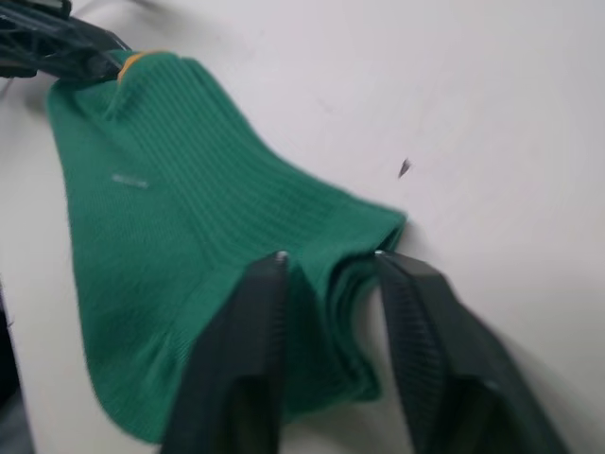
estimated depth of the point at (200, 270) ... 115 mm
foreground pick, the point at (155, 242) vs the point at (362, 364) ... The point at (362, 364)
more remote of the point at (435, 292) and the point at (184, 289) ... The point at (184, 289)
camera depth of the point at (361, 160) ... 121 mm
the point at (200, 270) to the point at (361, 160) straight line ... 62 mm
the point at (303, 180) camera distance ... 117 mm
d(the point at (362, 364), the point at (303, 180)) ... 57 mm
